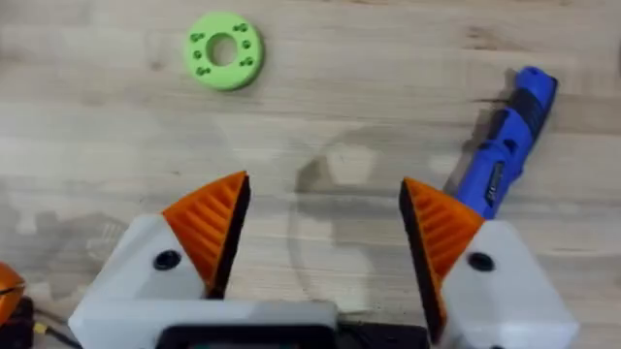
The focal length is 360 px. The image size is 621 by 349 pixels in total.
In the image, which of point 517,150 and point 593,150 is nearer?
point 517,150

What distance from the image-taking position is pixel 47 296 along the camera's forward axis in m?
0.449

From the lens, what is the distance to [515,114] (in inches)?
14.90

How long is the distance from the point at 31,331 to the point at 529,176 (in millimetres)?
636

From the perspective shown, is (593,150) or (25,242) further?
(25,242)

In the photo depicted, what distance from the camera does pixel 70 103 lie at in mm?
435

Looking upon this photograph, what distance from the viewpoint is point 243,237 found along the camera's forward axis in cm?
43.4

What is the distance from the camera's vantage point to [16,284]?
0.910ft

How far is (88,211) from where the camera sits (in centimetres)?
44.1

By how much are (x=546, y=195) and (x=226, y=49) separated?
1.355 ft

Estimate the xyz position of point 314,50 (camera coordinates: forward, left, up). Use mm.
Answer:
(418, 0, 140)

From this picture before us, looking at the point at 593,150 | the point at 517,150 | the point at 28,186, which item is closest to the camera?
the point at 517,150

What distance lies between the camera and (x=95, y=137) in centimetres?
43.6

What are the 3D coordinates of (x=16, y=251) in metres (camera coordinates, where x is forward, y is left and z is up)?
(0.447, 0.376, -0.104)

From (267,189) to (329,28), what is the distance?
0.671ft

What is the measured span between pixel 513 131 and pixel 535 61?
0.099m

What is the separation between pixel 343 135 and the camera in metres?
0.422
